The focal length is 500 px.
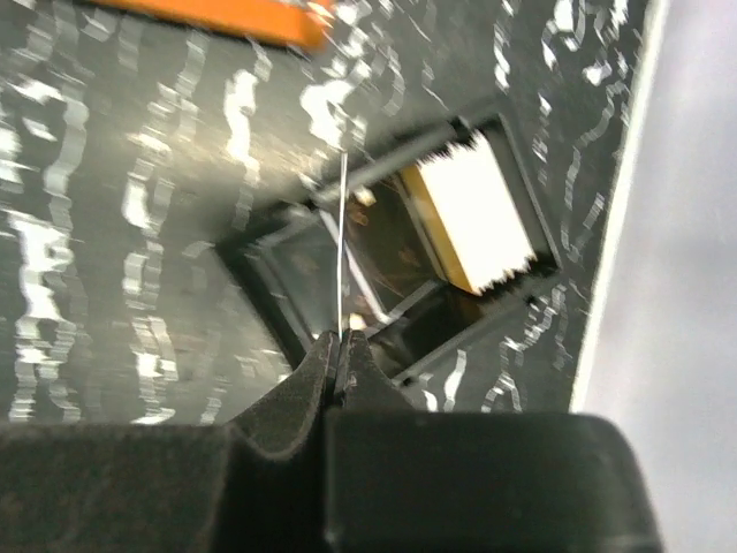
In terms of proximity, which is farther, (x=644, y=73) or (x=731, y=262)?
(x=644, y=73)

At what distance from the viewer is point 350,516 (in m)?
0.030

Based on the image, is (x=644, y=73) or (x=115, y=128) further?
(x=644, y=73)

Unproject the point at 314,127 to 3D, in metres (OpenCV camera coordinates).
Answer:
(-0.034, -0.096, 0.322)

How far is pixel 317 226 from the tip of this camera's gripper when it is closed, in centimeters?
17.8

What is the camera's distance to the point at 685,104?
38.3cm

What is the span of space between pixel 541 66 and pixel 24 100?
1.084ft

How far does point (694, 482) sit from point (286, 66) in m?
0.402

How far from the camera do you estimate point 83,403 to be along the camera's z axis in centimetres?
31.2

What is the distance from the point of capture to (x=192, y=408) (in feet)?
1.090

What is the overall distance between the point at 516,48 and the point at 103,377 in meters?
0.354

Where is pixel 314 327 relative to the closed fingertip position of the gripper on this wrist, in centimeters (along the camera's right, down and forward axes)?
(-2.7, 1.5, 18.4)

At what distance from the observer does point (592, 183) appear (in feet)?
1.271

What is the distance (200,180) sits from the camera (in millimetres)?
308

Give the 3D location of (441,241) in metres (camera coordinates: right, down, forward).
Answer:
(0.047, -0.023, 0.323)

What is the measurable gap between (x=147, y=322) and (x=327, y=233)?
127mm

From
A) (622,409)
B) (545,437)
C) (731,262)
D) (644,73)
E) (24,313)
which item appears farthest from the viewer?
(622,409)

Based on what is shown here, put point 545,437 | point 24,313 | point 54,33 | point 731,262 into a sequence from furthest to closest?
point 731,262
point 24,313
point 54,33
point 545,437

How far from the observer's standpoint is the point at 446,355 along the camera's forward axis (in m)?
0.303

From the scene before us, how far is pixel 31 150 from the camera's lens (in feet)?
0.919

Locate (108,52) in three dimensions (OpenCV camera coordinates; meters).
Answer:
(-0.148, -0.127, 0.282)

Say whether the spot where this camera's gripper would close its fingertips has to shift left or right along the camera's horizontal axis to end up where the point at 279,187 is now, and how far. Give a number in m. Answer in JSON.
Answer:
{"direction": "left", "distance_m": 0.049}

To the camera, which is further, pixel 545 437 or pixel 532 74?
pixel 532 74

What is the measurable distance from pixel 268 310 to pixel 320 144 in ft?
0.374

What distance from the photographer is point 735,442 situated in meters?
0.330

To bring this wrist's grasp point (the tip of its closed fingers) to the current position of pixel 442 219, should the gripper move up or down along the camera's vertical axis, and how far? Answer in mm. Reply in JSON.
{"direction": "up", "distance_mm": 54}

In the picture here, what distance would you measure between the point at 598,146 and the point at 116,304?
1.182 feet
